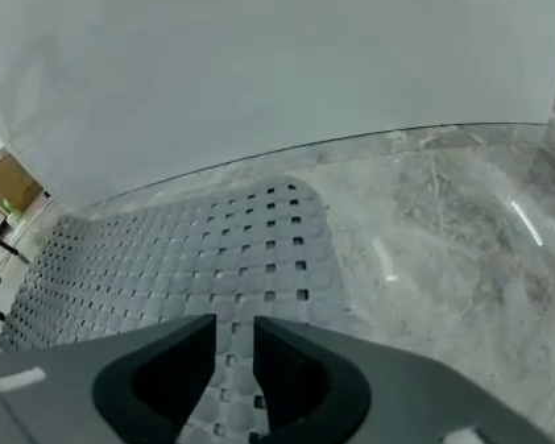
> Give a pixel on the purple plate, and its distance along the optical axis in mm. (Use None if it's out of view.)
None
> How far does the camera sit from the mat at (206,250), in mm? Roughly is fine. Use a full sentence. (Use None if it's out of view.)
The mat at (206,250) has a depth from the camera of 221 mm.
